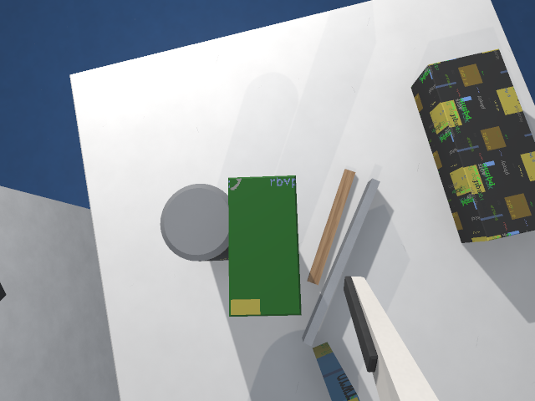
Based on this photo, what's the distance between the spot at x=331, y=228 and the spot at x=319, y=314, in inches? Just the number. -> 3.4
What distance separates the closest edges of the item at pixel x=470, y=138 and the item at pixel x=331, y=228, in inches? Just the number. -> 3.4
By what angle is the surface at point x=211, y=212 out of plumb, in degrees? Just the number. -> 90
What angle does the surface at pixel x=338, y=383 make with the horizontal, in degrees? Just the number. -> 90
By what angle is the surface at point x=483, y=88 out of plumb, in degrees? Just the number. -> 90
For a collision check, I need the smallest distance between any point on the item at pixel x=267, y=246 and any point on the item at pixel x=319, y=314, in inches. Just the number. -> 1.4
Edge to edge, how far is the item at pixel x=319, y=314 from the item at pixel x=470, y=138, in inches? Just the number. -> 2.7
